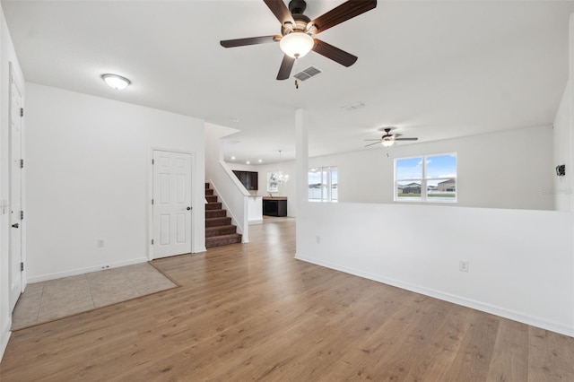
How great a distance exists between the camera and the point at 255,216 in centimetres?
956

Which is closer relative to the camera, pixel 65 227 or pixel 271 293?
pixel 271 293

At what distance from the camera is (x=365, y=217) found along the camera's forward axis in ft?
12.2

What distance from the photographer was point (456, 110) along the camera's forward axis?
4711 millimetres

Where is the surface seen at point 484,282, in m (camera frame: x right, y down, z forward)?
(2.16, 0.99, 2.68)

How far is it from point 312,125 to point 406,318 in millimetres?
4292

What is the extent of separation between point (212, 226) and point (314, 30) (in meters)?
5.16

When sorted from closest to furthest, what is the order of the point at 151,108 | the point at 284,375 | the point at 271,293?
the point at 284,375
the point at 271,293
the point at 151,108

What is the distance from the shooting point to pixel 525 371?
177 centimetres

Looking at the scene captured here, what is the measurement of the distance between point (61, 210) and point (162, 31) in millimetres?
3116

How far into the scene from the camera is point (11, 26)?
2275 mm

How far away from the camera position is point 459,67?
10.1 ft

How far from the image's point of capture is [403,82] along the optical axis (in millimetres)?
3484

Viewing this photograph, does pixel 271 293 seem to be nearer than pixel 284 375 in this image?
No

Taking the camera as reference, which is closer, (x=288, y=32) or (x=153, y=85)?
(x=288, y=32)

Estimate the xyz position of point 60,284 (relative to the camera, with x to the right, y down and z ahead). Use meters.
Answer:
(-3.09, 1.28, 3.35)

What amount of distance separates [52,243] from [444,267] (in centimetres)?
535

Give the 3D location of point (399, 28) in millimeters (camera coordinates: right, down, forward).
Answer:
(1053, -1522, 2295)

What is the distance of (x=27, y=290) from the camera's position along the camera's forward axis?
3.15 m

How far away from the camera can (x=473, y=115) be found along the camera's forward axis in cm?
496

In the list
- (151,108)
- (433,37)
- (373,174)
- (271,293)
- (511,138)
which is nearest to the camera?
(433,37)

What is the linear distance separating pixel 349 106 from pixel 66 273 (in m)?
5.27

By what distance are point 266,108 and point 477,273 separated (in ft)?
12.9
